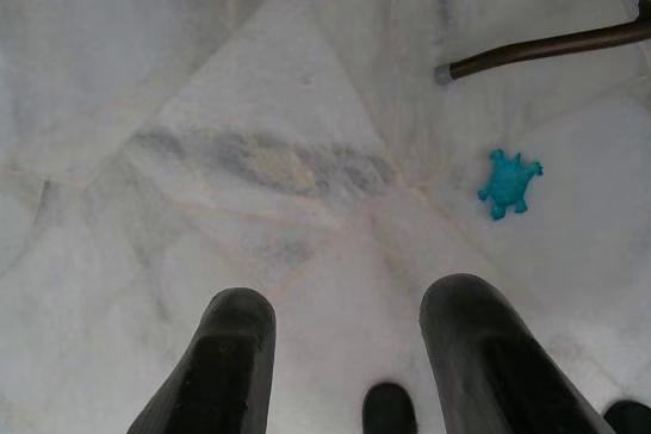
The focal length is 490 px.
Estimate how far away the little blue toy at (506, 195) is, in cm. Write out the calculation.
Real span: about 8.9 cm
Edge pixels: (499, 219), (519, 154)
Span in pixels = sqrt((519 - 499)^2 + (219 - 154)^2) = 68 px
Distance = focal length * real span / span in pixels = 490 * 8.9 / 68 = 64.1 cm
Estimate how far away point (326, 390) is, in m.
0.648
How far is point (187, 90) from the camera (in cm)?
69.3
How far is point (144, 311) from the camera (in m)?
0.679
